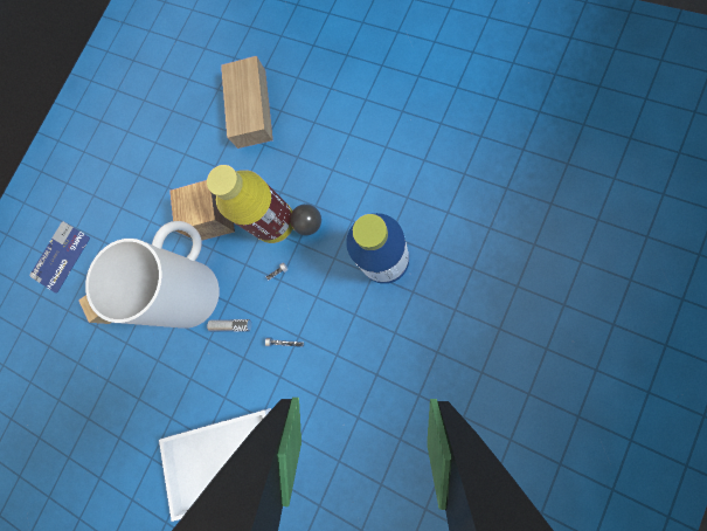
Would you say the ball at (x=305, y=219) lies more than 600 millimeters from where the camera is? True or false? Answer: False
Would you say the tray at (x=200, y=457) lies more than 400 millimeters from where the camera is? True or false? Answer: True
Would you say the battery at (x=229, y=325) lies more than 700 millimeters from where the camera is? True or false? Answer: False
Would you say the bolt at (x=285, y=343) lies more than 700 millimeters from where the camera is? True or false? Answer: False
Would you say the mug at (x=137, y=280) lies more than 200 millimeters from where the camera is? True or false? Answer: True
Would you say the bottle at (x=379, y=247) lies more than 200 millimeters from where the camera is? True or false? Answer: True
